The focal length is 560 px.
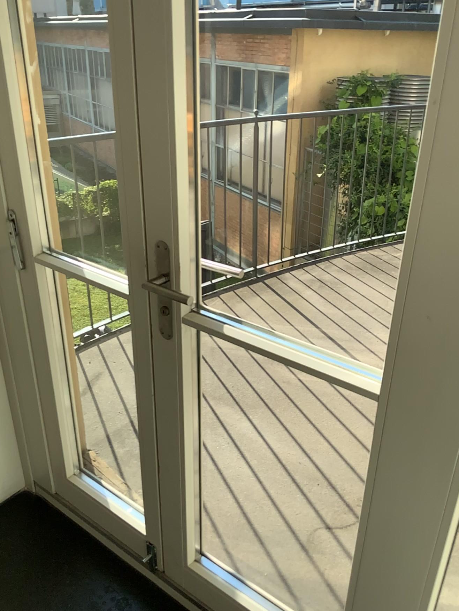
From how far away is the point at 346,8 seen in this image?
109 inches

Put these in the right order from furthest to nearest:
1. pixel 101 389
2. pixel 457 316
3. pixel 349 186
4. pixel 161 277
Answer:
pixel 349 186 → pixel 101 389 → pixel 161 277 → pixel 457 316

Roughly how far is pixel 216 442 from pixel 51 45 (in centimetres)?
151

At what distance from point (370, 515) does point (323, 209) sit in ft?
8.33

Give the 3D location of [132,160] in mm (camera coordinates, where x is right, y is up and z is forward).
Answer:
(-195, 294, 1127)

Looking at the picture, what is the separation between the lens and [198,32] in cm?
211

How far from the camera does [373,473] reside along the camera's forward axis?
1017mm

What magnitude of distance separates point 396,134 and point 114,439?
2764mm

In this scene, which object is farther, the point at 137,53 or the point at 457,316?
the point at 137,53

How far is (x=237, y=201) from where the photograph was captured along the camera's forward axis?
104 inches

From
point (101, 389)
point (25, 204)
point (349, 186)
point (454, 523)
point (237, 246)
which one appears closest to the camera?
point (454, 523)

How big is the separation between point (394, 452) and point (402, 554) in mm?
227

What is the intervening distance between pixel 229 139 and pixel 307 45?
729mm

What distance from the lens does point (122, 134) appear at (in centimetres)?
112

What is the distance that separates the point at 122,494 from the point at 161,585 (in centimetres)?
42

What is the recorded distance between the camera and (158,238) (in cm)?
116

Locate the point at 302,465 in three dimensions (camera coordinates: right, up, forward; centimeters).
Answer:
(28, -61, 212)

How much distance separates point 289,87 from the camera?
107 inches

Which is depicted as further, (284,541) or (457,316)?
(284,541)

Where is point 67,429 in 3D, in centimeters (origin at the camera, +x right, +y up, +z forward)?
(-52, -40, 178)

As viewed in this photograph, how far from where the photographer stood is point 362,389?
98cm

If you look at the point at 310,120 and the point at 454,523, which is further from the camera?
the point at 310,120

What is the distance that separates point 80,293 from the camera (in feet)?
6.65
